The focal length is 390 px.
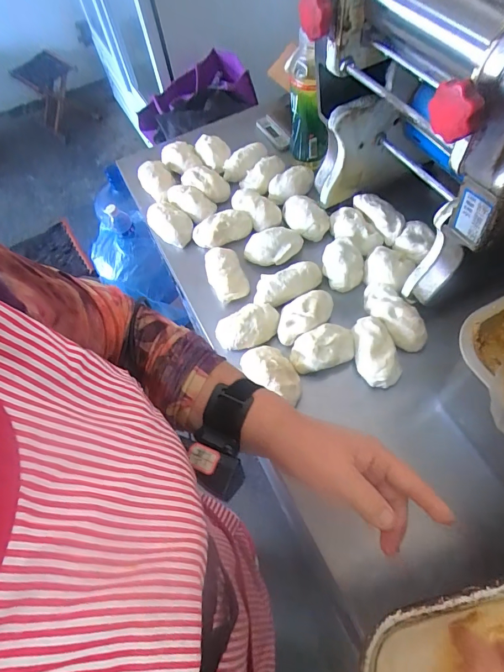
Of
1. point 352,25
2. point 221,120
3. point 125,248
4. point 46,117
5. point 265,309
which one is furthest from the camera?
point 46,117

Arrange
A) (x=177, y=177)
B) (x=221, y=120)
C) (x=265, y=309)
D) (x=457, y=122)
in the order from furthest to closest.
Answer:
(x=221, y=120) > (x=177, y=177) > (x=265, y=309) > (x=457, y=122)

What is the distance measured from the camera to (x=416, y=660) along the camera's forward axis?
24.8 cm

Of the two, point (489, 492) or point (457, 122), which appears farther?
point (489, 492)

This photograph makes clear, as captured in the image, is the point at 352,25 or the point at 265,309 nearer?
the point at 352,25

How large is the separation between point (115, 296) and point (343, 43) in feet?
1.26

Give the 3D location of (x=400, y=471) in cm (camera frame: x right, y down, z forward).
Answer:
(11.5, 10.5, 30.5)

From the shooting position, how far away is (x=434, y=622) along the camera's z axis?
25.1cm

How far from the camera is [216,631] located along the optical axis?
0.28 meters

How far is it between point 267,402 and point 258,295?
0.28m

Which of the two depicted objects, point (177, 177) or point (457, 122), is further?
point (177, 177)

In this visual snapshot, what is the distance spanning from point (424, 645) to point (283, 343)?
1.226ft

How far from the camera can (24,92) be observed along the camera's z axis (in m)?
2.15

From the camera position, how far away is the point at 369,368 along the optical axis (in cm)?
51.6

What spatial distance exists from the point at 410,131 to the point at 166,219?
0.40 metres

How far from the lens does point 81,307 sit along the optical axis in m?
0.30

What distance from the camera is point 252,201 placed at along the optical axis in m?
0.66

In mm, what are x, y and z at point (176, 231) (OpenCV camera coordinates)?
(-127, -176, 666)

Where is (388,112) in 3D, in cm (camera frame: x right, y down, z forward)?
(19.3, -31.5, 55.5)

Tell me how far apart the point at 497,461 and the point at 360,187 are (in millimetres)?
457

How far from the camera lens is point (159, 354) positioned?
1.141 ft

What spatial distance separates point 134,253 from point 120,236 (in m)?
0.06

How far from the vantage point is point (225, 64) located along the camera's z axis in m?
1.09
